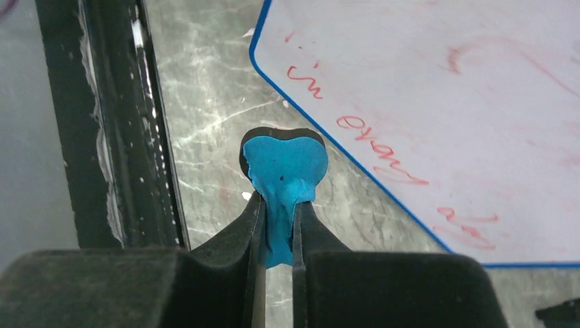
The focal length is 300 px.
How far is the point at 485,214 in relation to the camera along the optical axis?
0.24 metres

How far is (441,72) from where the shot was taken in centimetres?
17.4

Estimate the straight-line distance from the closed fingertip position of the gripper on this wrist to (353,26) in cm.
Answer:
11.8

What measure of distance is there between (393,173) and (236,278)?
234 millimetres

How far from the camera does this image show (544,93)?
15.2 cm

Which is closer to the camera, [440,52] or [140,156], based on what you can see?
[440,52]

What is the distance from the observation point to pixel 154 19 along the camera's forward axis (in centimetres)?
33.5

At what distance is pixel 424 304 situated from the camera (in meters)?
0.03

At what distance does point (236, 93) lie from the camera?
0.32 m

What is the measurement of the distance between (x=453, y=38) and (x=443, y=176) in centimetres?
11.6

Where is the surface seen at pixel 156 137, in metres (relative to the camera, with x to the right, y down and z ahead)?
(-0.154, -0.028, 0.328)

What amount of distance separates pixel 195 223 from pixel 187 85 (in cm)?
15.2

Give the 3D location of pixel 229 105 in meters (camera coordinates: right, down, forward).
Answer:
(-0.072, -0.062, 0.323)

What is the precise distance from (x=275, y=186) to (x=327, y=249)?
4.9cm

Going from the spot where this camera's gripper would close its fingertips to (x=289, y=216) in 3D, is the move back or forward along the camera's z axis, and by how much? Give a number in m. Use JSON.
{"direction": "back", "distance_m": 0.023}

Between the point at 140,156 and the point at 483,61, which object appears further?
the point at 140,156

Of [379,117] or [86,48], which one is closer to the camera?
[379,117]

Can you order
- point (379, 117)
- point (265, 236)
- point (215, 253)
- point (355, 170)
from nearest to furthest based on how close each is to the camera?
point (215, 253)
point (265, 236)
point (379, 117)
point (355, 170)

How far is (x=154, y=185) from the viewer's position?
0.33 metres

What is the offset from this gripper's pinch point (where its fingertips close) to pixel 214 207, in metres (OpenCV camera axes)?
(-0.082, 0.030, 0.172)

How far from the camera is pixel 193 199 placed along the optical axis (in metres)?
0.32

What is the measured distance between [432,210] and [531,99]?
0.14 metres

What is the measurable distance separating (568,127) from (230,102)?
0.910ft

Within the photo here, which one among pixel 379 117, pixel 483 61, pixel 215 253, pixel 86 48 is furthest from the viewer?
pixel 86 48

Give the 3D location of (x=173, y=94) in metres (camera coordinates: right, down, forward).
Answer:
(-0.136, -0.076, 0.330)

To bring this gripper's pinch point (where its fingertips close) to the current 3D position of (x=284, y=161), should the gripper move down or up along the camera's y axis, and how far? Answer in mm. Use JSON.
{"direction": "up", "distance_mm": 19}

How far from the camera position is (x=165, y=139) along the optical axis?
0.33 meters
